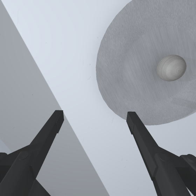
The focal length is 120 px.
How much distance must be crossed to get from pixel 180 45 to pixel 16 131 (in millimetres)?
371

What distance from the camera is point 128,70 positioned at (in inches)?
8.54

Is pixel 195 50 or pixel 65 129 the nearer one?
pixel 195 50

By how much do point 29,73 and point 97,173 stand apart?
1.006 feet

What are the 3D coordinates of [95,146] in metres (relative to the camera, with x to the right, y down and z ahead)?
(-0.006, 0.119, 0.291)

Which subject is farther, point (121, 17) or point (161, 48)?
point (161, 48)

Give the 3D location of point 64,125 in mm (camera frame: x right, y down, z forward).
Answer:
(-74, 63, 265)

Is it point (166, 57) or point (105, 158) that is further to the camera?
point (105, 158)

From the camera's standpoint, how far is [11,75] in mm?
219

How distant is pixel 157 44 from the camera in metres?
0.201

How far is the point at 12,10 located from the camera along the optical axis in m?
0.181

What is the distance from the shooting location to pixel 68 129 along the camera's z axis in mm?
269

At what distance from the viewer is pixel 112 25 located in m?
0.179

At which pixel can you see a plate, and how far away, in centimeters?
[140, 57], 20.9 centimeters

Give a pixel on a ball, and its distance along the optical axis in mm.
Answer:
[171, 68], 178 mm

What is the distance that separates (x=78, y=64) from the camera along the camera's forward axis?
215 millimetres

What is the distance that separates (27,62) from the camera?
0.211 metres

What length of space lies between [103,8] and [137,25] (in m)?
0.058

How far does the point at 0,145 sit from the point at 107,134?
1.263ft
